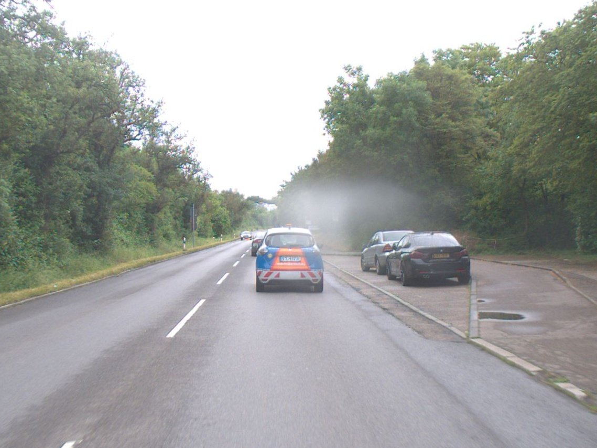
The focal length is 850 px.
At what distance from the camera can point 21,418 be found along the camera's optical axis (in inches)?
276

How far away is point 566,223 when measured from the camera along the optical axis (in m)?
48.9

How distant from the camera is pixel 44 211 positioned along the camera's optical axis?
110 feet

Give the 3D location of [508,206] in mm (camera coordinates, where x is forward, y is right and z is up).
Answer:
(48525, 11983, 957)

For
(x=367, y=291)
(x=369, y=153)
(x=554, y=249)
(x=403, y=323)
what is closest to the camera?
(x=403, y=323)

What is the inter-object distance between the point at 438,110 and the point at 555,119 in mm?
16750

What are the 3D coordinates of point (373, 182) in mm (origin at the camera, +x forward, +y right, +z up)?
(60107, 5300, 2819)

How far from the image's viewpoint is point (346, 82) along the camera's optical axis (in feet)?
194

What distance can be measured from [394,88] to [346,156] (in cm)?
625

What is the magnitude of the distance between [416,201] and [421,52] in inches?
474

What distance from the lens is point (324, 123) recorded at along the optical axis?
60.2 meters

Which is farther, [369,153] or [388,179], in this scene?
[388,179]

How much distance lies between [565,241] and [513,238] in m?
3.27

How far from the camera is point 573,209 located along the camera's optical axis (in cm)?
4486

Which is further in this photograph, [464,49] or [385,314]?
[464,49]

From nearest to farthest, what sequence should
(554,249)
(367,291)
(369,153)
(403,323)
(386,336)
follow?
(386,336) < (403,323) < (367,291) < (554,249) < (369,153)

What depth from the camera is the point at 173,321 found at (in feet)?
46.8

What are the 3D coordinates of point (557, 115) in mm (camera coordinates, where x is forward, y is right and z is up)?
(34407, 10468, 4176)

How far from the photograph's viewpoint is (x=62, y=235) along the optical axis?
1343 inches

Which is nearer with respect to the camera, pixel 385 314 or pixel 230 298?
pixel 385 314

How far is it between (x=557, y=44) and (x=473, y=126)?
1748 cm

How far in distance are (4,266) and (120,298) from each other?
1017 cm

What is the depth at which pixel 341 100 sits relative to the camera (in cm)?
5750
